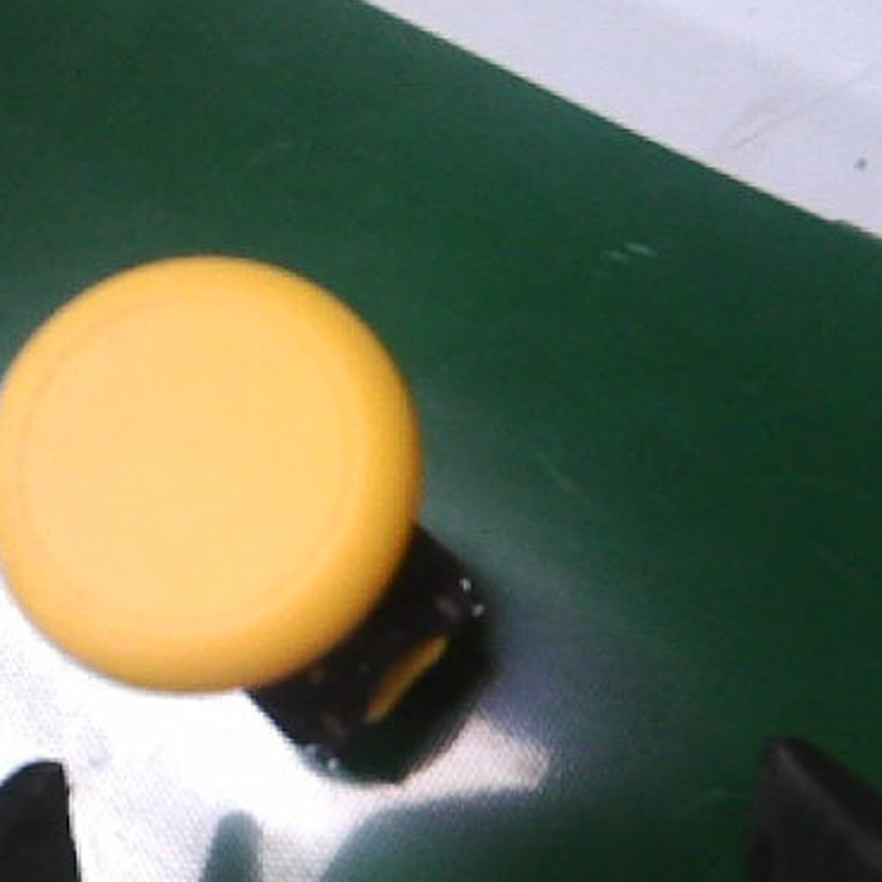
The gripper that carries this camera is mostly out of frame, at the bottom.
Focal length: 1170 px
On the wrist cam picture, the yellow button is away from where the fingers aim, vertically, by 1.6 inches up.
To line up with the yellow button, the gripper must shift left.
Relative to the camera, the yellow button sits at a depth of 3.9 inches.
